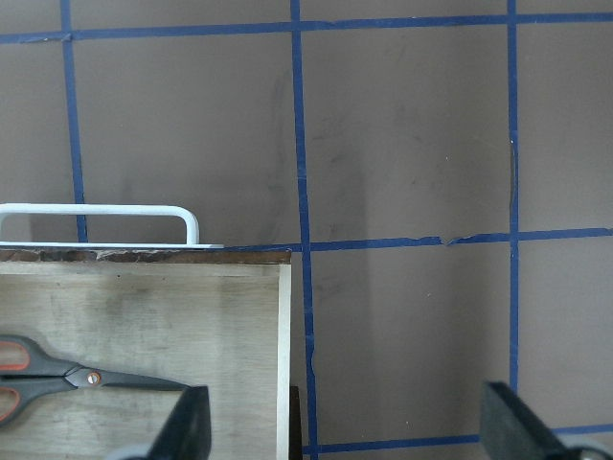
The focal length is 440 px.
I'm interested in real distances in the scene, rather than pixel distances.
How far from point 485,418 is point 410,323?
0.375 meters

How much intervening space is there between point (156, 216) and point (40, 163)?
0.444 feet

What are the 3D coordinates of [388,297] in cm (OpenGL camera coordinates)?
(8.7, -8.1, -50.7)

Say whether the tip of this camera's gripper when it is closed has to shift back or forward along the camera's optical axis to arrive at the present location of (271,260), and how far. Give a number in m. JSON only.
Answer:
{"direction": "forward", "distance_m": 0.160}

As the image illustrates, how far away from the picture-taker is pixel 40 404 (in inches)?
14.57

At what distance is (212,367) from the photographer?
377 mm

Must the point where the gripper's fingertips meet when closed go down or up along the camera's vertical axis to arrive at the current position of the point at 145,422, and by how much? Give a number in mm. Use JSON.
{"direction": "down", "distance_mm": 104}

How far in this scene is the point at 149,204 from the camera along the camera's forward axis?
0.487 m

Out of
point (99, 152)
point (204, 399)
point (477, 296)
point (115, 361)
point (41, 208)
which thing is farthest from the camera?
point (477, 296)

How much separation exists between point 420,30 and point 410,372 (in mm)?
385

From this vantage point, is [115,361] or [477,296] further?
[477,296]

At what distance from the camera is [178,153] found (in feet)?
1.584

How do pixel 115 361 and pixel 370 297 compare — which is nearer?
pixel 115 361

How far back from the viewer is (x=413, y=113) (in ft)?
1.606

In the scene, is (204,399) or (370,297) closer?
(204,399)

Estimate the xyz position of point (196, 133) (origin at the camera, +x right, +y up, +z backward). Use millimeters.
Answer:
(-125, 102, -482)

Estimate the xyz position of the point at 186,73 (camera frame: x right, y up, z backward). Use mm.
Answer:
(-135, 165, -476)

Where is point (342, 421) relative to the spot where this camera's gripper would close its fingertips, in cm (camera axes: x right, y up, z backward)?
(2.5, -16.6, -35.7)

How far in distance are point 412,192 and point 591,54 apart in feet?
0.829

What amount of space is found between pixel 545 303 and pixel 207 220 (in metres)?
0.400

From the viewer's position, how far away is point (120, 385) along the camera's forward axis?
0.368 metres

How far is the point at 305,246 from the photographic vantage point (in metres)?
0.498

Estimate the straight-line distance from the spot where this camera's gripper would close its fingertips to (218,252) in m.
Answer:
0.185

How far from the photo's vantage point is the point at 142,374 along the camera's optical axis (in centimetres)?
37.3

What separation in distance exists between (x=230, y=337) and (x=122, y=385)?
0.316 feet

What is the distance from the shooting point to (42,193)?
1.577 ft

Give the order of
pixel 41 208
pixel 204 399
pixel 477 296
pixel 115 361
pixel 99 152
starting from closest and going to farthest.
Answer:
pixel 204 399 < pixel 41 208 < pixel 115 361 < pixel 99 152 < pixel 477 296
